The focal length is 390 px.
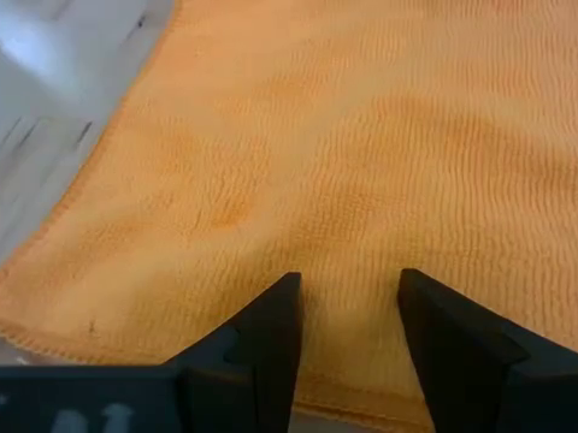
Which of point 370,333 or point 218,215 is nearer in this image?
point 370,333

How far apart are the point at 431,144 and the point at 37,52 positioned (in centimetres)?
20.2

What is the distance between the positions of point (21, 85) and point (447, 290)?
0.211m

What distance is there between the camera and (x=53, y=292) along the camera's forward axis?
0.126m

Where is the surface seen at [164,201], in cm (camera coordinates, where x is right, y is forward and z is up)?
(-4.3, 13.8, 0.5)

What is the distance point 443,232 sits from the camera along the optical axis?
0.368 feet

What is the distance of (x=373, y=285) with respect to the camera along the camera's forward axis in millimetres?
108

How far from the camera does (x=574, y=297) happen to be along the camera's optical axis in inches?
3.80

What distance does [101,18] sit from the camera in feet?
0.705

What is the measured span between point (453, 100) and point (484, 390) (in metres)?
0.106

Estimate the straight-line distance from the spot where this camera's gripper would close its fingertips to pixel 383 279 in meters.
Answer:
0.010

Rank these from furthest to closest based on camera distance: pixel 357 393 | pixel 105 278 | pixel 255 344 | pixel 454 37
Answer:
pixel 454 37
pixel 105 278
pixel 357 393
pixel 255 344

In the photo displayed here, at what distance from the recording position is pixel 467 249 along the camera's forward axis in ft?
0.355

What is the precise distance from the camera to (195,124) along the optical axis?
156 mm

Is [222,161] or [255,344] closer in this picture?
[255,344]

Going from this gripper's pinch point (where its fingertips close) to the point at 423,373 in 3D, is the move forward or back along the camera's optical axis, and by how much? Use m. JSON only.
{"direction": "back", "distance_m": 0.022}

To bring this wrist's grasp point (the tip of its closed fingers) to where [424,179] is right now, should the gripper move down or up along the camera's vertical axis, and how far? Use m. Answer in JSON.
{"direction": "up", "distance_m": 0.032}

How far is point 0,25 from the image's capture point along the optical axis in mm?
227

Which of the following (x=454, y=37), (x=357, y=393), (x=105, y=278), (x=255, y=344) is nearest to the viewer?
(x=255, y=344)

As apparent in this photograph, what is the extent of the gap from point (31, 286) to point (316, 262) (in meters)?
0.091

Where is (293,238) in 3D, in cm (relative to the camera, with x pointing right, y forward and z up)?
(0.1, 12.0, -0.7)

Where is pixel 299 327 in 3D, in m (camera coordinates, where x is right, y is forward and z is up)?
(0.003, 0.093, -0.027)

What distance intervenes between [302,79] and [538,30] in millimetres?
97

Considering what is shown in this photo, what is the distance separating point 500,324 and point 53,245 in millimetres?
135

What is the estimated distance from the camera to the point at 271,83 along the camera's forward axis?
0.160m

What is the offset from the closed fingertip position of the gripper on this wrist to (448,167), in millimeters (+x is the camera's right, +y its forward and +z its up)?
(35, 15, 36)

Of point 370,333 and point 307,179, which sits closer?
point 370,333
